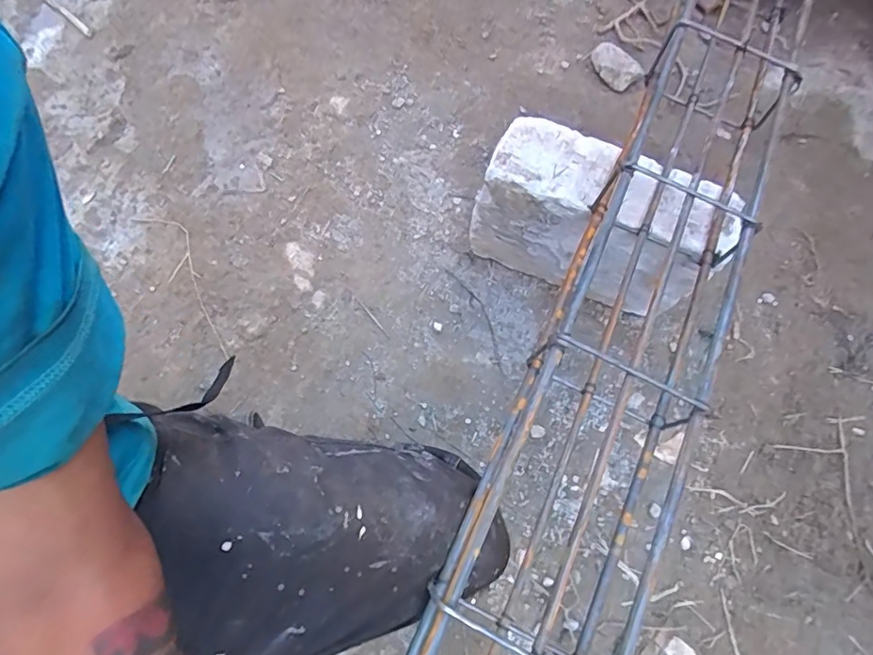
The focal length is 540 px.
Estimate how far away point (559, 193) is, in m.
0.64
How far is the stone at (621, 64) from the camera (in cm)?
96.0
